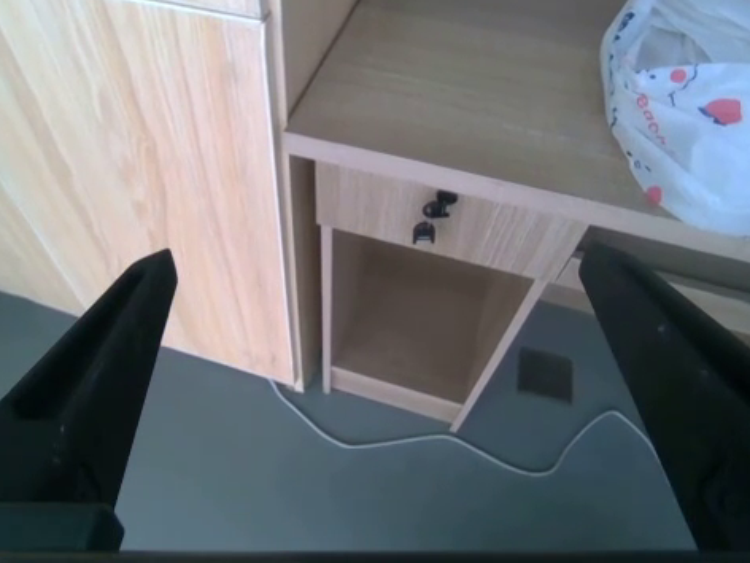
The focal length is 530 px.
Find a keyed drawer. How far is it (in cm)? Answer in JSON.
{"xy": [506, 237], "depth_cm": 57.3}
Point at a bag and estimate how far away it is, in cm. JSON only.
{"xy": [720, 102], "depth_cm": 41.6}
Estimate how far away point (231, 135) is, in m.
0.560
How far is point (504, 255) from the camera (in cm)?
59.5
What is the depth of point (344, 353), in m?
1.000
